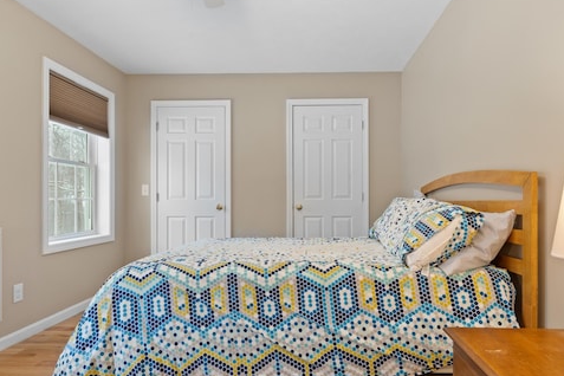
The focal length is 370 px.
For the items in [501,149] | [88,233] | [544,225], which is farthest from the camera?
[88,233]

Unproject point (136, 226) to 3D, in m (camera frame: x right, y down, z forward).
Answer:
(-1.57, 0.42, 4.13)

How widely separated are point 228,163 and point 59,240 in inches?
66.3

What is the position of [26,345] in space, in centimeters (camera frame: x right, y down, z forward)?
(-172, 107, 260)

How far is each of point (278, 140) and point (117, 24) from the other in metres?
1.77

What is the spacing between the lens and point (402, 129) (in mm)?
3864

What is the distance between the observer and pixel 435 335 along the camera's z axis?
1624mm

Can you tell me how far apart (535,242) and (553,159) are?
0.36 m

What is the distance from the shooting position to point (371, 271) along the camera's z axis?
5.72ft

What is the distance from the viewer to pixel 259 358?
5.58 ft

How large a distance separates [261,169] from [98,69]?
5.97ft

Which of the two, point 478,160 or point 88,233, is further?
point 88,233

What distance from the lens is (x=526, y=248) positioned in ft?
5.18

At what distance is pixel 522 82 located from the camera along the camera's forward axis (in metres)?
1.69

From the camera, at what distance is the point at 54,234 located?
3.18 metres

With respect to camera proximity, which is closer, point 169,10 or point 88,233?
point 169,10

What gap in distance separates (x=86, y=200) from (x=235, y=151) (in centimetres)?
150

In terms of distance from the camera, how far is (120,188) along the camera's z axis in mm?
4015

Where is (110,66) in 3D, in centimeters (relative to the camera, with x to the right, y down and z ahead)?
(-171, -121, 388)

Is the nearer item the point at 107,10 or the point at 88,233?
the point at 107,10

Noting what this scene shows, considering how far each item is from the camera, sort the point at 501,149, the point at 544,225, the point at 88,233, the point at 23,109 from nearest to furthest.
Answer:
the point at 544,225 < the point at 501,149 < the point at 23,109 < the point at 88,233

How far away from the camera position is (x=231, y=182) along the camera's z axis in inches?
159

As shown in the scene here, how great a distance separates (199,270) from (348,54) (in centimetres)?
258
